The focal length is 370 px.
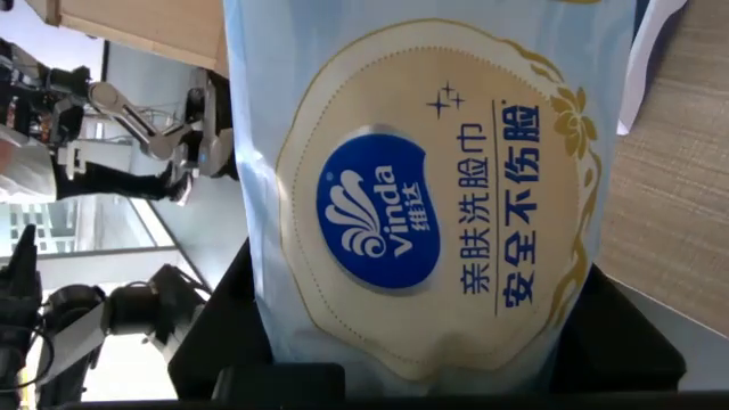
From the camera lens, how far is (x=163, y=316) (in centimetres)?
65.1

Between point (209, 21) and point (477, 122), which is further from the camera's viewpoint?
point (209, 21)

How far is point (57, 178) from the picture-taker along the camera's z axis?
79.51 inches

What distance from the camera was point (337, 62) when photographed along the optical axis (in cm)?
6.5

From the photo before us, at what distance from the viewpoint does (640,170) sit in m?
0.257

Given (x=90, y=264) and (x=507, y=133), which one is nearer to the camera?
(x=507, y=133)

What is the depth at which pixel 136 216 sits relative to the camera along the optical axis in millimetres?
3408

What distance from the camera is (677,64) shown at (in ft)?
0.800

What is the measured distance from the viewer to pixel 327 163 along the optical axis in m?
0.067

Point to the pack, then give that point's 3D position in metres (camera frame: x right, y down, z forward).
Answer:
(422,195), at (0.010, -0.002, 0.065)

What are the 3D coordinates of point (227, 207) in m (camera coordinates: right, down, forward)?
(-0.802, 0.020, 2.203)

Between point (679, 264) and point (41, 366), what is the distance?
758 millimetres

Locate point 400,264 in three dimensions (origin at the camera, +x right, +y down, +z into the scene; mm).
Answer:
(7, 11, 67)

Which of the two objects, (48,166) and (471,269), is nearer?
(471,269)

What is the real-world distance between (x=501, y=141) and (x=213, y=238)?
2.498 m

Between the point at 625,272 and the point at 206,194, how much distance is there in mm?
2470

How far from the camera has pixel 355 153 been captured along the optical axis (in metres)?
0.066
